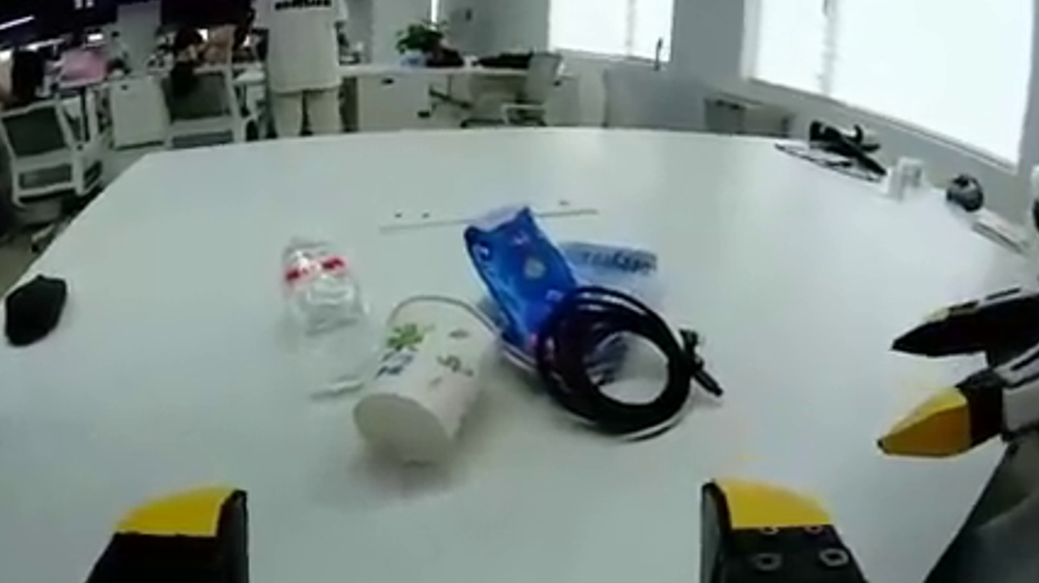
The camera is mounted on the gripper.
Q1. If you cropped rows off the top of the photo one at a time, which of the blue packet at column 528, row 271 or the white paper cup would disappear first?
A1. The blue packet

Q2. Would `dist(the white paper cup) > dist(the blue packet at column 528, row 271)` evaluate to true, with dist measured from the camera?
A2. No

